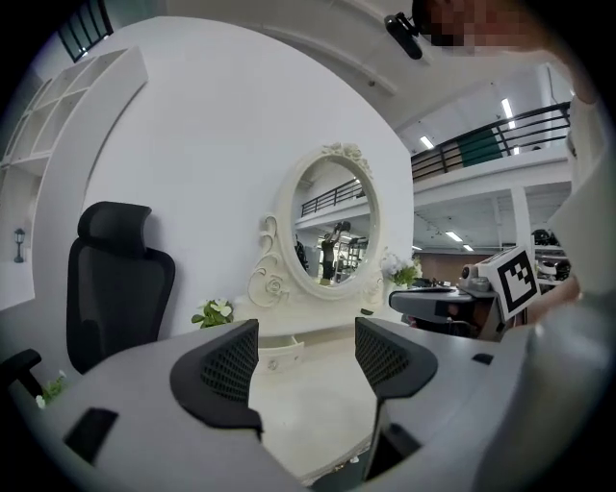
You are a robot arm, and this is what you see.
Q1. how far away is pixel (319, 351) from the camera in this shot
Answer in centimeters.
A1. Approx. 41.2 cm

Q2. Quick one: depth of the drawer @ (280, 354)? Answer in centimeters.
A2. Approx. 28.5 cm

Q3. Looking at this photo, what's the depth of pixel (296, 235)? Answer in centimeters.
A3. Approx. 53.2 cm

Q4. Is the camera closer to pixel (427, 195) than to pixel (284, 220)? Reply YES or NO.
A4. NO

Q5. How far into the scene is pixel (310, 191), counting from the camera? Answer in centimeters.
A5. Approx. 57.0 cm

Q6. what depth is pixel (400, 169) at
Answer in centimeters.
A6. Approx. 86.7 cm

